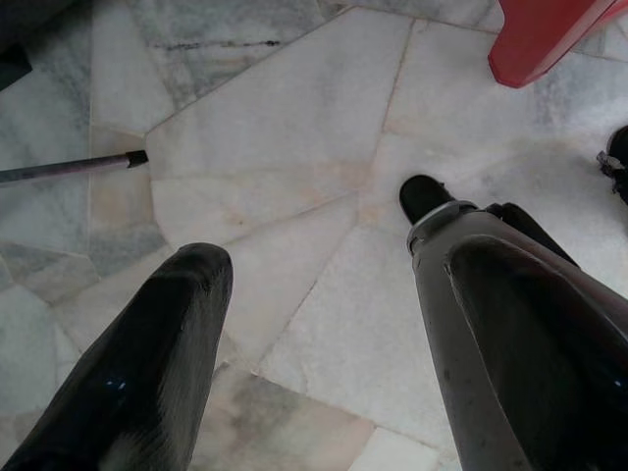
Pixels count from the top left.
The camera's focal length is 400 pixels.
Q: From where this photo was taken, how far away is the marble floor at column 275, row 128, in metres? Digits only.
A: 0.63
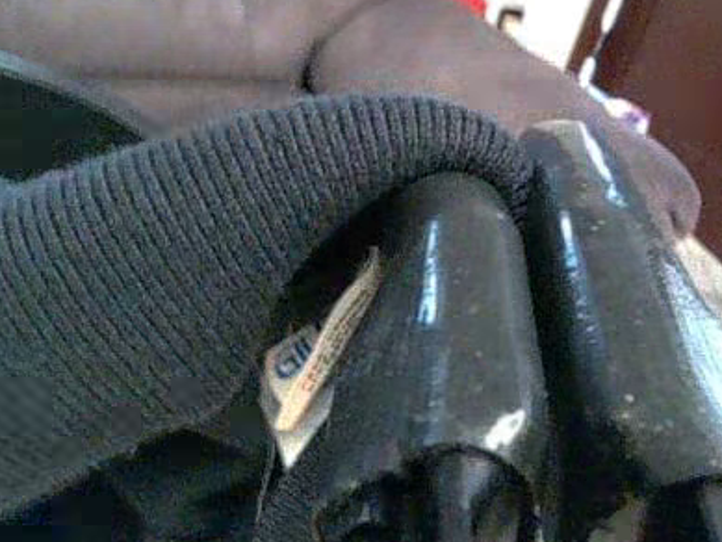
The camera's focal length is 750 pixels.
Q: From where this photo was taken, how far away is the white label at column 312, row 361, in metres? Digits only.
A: 0.08
